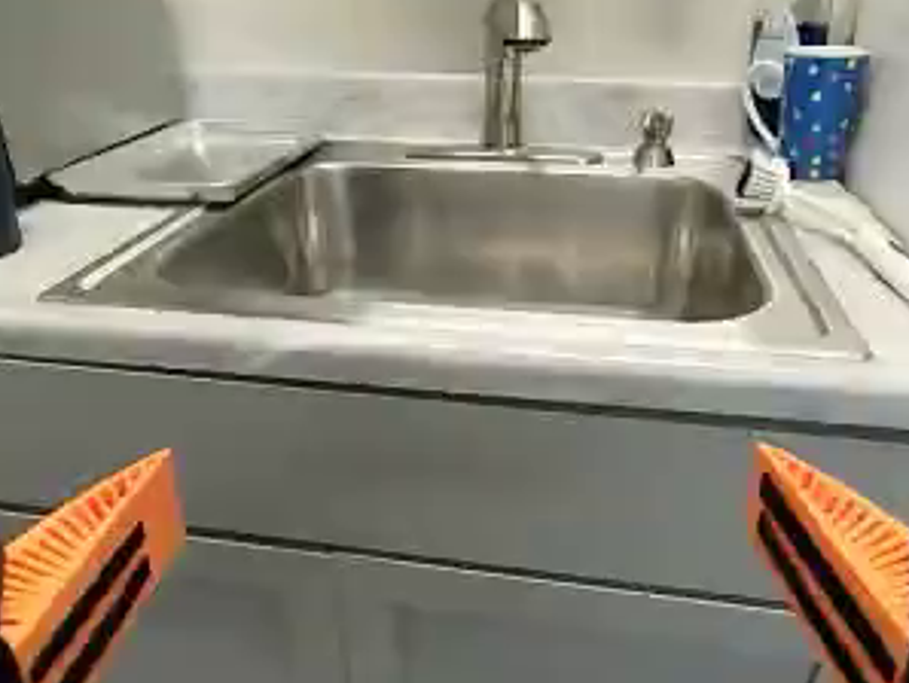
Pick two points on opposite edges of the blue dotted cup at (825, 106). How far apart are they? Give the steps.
Real size ≈ 14.4 cm
Edges: (825, 47), (825, 178)
Size in the image = 178 - 47 = 131 px
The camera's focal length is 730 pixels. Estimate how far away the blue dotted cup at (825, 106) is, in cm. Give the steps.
Distance from the camera = focal length · real size / size in the image = 730 · 14.4 / 131 = 80.2 cm
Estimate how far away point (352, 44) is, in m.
1.048
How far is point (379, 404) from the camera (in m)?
0.535
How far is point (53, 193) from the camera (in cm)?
82.7
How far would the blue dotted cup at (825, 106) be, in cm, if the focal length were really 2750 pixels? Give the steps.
Distance from the camera = focal length · real size / size in the image = 2750 · 14.4 / 131 = 302.3 cm
